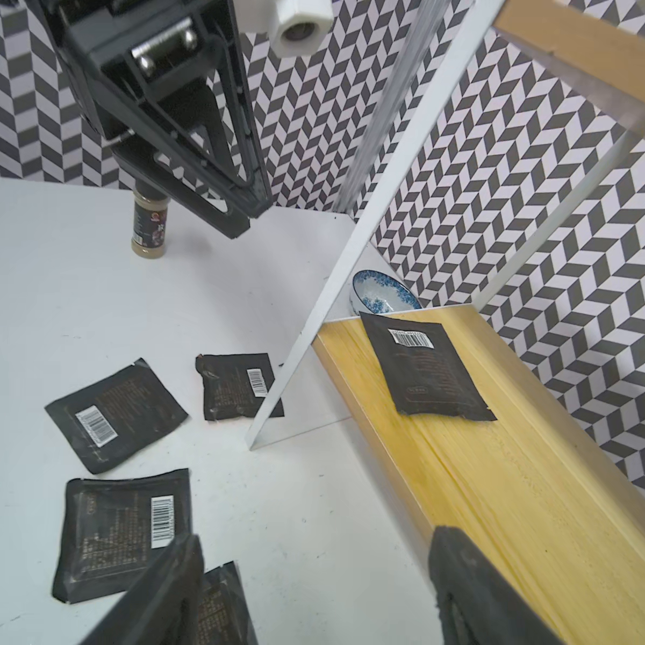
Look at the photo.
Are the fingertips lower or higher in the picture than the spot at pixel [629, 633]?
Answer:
The fingertips are higher in the picture.
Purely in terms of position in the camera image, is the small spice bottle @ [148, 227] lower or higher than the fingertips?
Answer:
The small spice bottle @ [148, 227] is higher in the camera image.
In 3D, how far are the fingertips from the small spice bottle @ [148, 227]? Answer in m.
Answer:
My estimate: 0.430 metres.
